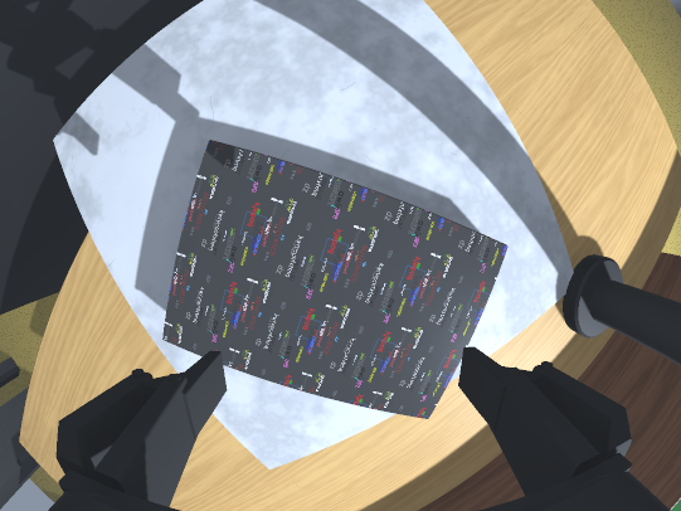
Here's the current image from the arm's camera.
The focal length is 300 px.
| camera depth of the book @ (325, 283) | 20.4 cm. |
| depth to the spot at (298, 310) | 20.6 cm. |
| the spot at (413, 30) depth estimate | 20.8 cm. |
| distance from camera to the spot at (609, 61) | 21.5 cm. |
| sensor-to-spot at (241, 84) distance | 21.1 cm. |
| the spot at (249, 332) vs the spot at (61, 186) farther | The spot at (61, 186). |
| depth to the spot at (11, 315) | 111.7 cm. |
